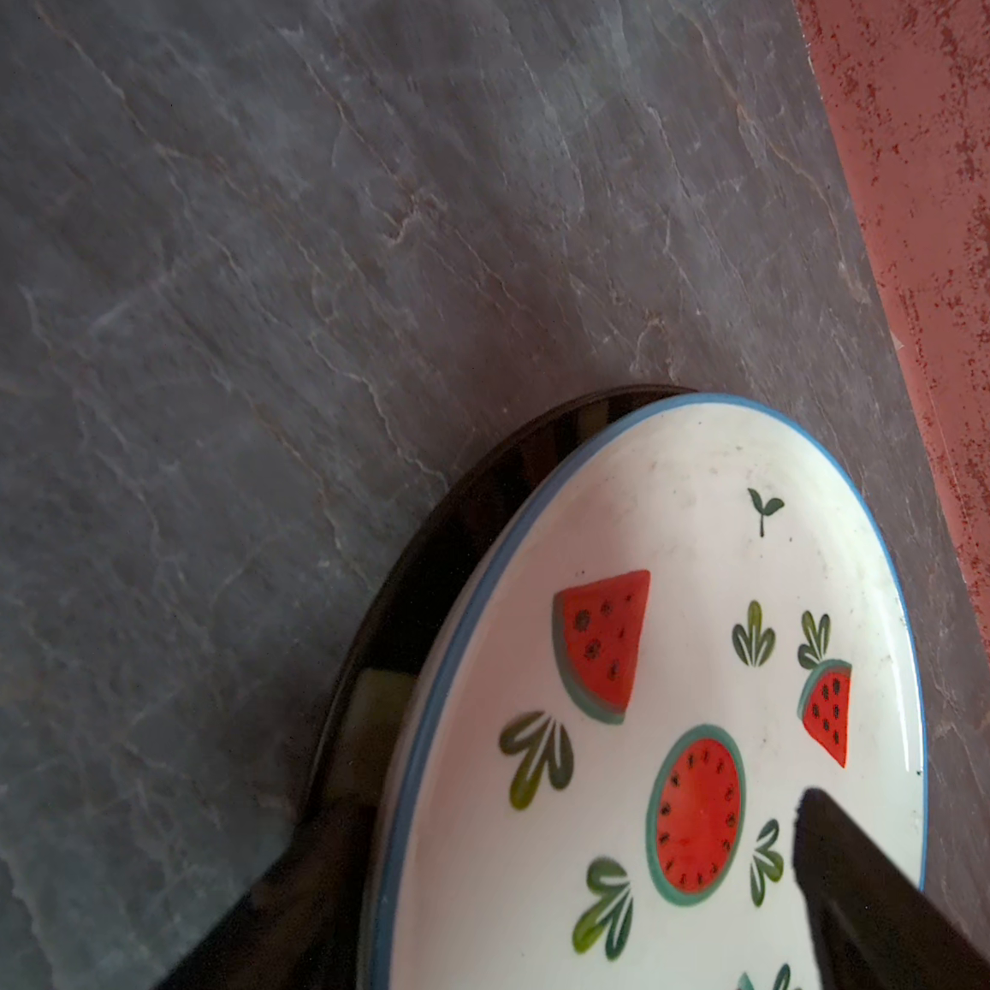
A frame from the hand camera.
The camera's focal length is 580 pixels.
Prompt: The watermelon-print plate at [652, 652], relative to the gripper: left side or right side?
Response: right

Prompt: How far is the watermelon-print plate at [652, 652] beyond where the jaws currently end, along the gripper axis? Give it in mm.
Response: approximately 54 mm

